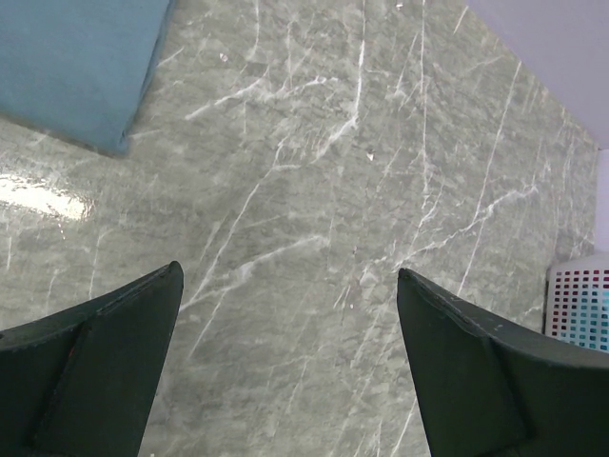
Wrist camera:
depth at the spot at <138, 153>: 0.270 meters
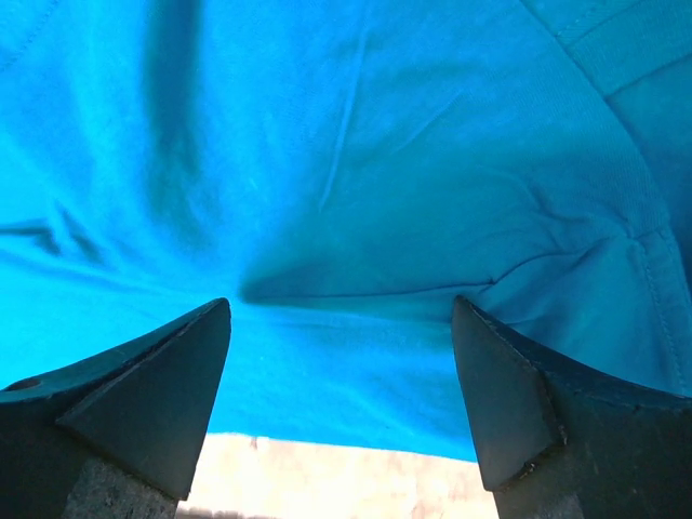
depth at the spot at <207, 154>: 0.139 meters
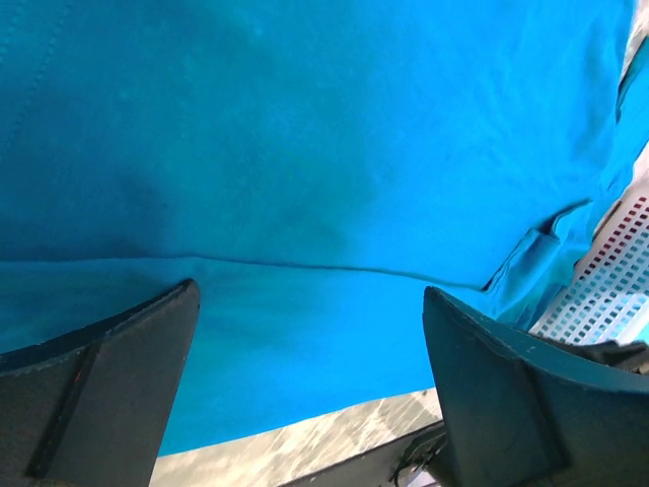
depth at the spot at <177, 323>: 0.132 meters
